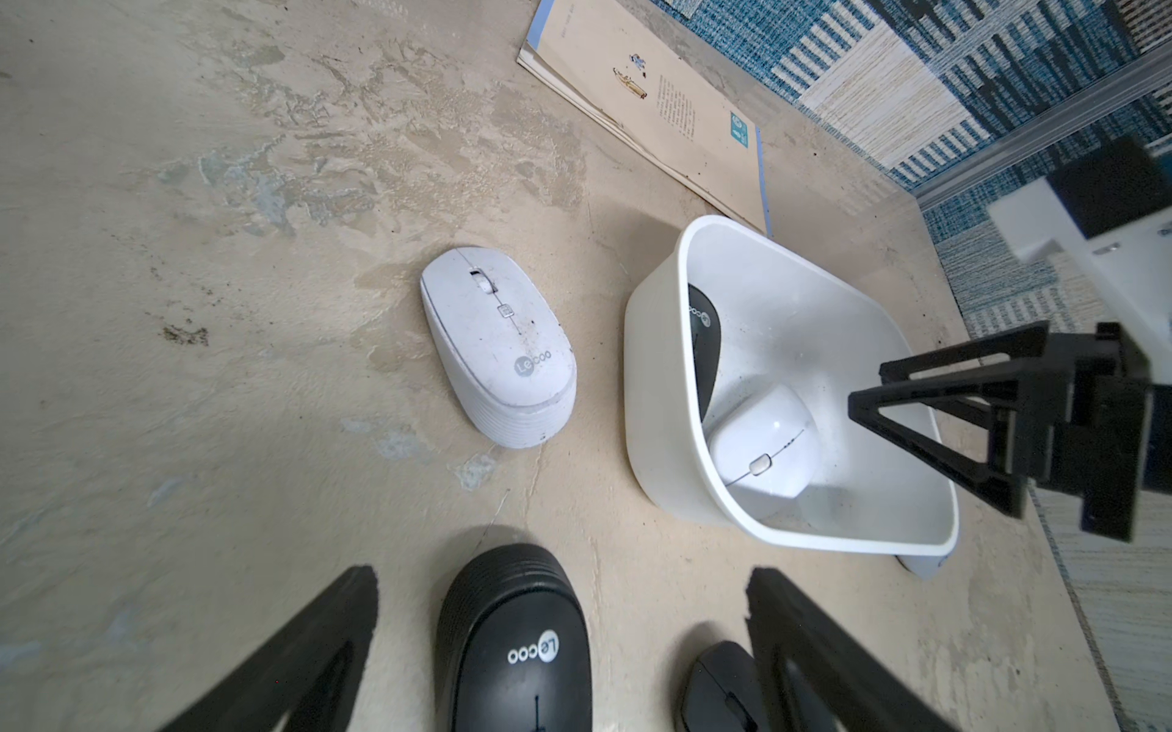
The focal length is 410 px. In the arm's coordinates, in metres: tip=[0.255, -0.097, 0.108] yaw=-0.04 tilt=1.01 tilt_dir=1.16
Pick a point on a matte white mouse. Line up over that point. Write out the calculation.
Matte white mouse: at (506, 354)
Where the gripper would land: (464, 577)
Offset right in the picture ≈ 0.004 m
Offset up in the picture ≈ 0.082 m
Picture right, in the arm's axes = (cos(yaw), sin(yaw)) = (cos(-0.04), sin(-0.04)) = (0.999, -0.040)
Picture up, in the arm's axes = (-sin(yaw), cos(yaw)) = (0.040, 0.999)
Move = offset right * picture right + offset up * picture up = 0.004 * (0.999, -0.040) + 0.082 * (0.040, 0.999) = (0.007, 0.082) m
Target = tip + move = (0.255, -0.097) + (0.007, 0.082) = (0.262, -0.015) m
Length of the move = sqrt(0.007^2 + 0.082^2) = 0.082 m
Lined up already (within 0.02 m)? 0.082 >= 0.02, so no
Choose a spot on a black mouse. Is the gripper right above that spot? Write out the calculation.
Black mouse: at (510, 634)
Where the gripper would land: (464, 577)
Offset right in the picture ≈ 0.014 m
Offset up in the picture ≈ -0.016 m
Picture right, in the arm's axes = (cos(yaw), sin(yaw)) = (cos(-0.04), sin(-0.04)) = (0.999, -0.040)
Picture up, in the arm's axes = (-sin(yaw), cos(yaw)) = (0.040, 0.999)
Move = offset right * picture right + offset up * picture up = 0.014 * (0.999, -0.040) + (-0.016) * (0.040, 0.999) = (0.013, -0.017) m
Target = tip + move = (0.255, -0.097) + (0.013, -0.017) = (0.268, -0.114) m
Length of the move = sqrt(0.013^2 + (-0.017)^2) = 0.021 m
Lined up (within 0.02 m)? 0.021 >= 0.02, so no
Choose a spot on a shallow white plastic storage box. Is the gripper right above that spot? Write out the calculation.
Shallow white plastic storage box: at (807, 331)
Where the gripper would land: (464, 577)
Offset right in the picture ≈ 0.256 m
Offset up in the picture ≈ 0.160 m
Picture right, in the arm's axes = (cos(yaw), sin(yaw)) = (cos(-0.04), sin(-0.04)) = (0.999, -0.040)
Picture up, in the arm's axes = (-sin(yaw), cos(yaw)) = (0.040, 0.999)
Move = offset right * picture right + offset up * picture up = 0.256 * (0.999, -0.040) + 0.160 * (0.040, 0.999) = (0.262, 0.150) m
Target = tip + move = (0.255, -0.097) + (0.262, 0.150) = (0.517, 0.053) m
Length of the move = sqrt(0.262^2 + 0.150^2) = 0.302 m
Lined up (within 0.02 m)? 0.302 >= 0.02, so no
